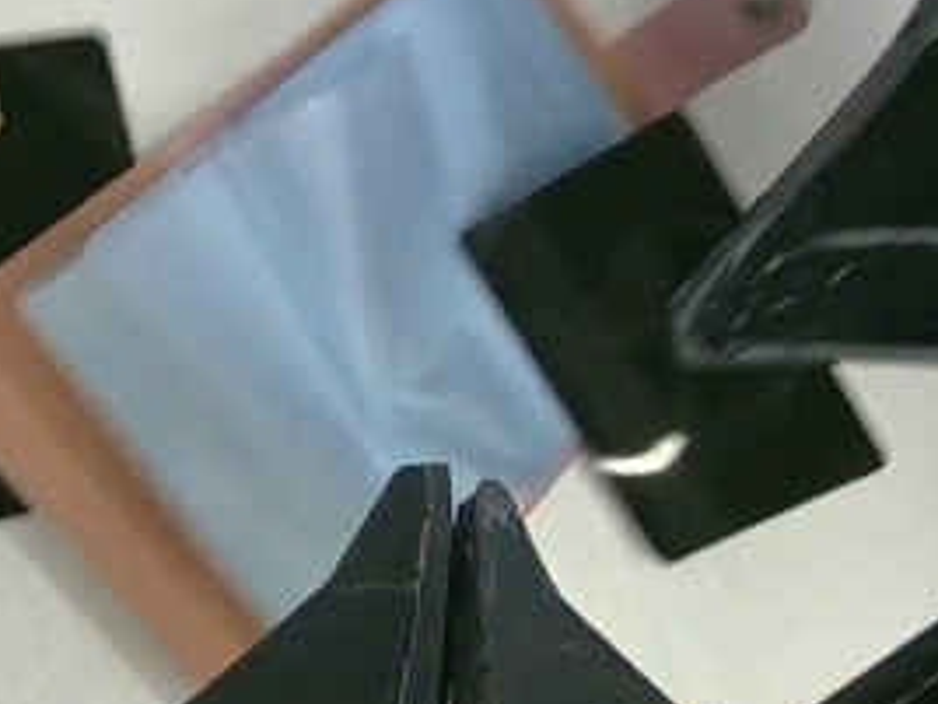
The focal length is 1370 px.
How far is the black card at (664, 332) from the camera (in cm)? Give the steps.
Real size ≈ 8.4 cm
Edges: (570, 172), (772, 516)
Size in pixels = sqrt((772 - 570)^2 + (516 - 172)^2) = 399 px
Distance from the camera = focal length * real size / size in pixels = 1370 * 8.4 / 399 = 28.8 cm
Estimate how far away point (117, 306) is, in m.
0.255
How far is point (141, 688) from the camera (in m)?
0.250
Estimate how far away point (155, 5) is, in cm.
26.6
